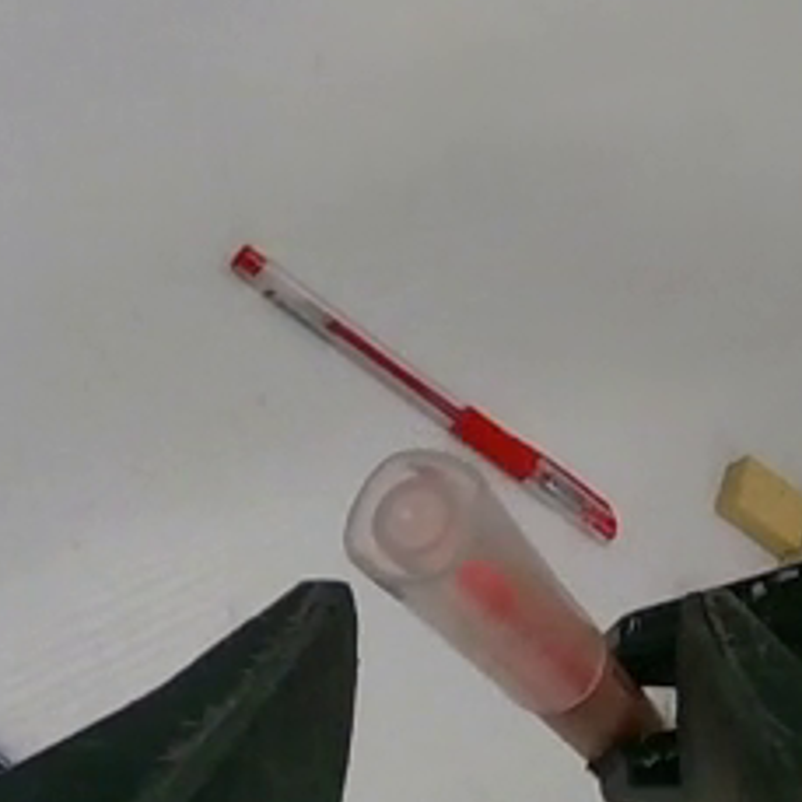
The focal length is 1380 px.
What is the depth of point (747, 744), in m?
0.098
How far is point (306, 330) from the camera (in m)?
0.410
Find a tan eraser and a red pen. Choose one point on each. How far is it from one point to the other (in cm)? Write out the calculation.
Tan eraser: at (779, 506), depth ≈ 49.1 cm
Red pen: at (415, 379), depth ≈ 42.2 cm
Difference across the image ≈ 13.0 cm
Depth difference = 49.1 - 42.2 = 6.9 cm
Distance = √(difference across the image² + depth difference²) = √(13.0² + 6.9²) = 14.7 cm
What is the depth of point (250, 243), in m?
0.407
